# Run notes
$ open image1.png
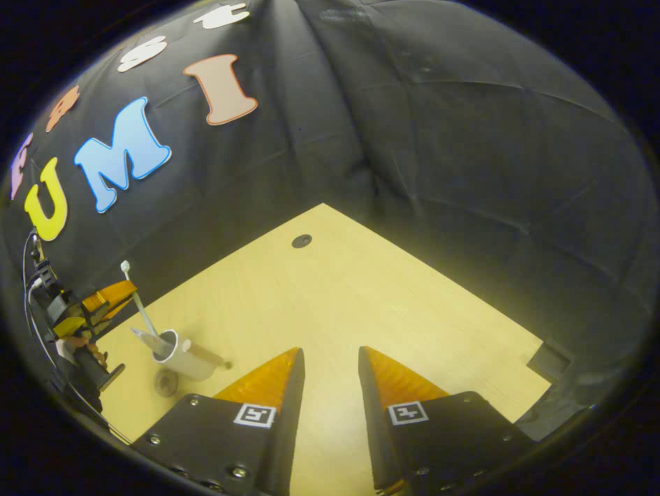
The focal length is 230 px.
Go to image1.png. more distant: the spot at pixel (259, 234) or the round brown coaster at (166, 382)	spot at pixel (259, 234)
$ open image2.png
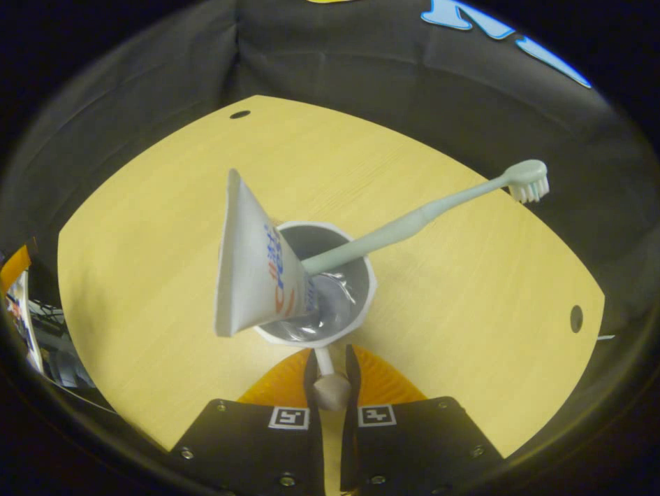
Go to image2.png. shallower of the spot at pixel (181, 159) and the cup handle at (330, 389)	cup handle at (330, 389)
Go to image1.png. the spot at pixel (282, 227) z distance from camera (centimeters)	67.2
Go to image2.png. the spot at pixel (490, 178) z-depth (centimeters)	37.2
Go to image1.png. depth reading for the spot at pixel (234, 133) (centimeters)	55.2
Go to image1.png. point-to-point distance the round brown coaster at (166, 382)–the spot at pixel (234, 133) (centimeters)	76.2
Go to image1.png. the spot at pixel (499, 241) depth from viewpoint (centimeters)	39.9
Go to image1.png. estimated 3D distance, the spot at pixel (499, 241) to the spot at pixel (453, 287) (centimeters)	20.1
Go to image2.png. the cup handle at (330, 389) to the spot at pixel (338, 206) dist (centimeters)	24.3
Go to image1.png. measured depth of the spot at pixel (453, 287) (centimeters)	33.9
